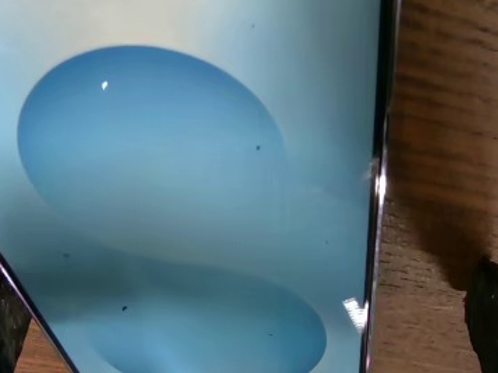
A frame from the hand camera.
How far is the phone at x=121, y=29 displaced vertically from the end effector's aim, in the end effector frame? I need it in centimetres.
6 up
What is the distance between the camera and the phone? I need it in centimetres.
6
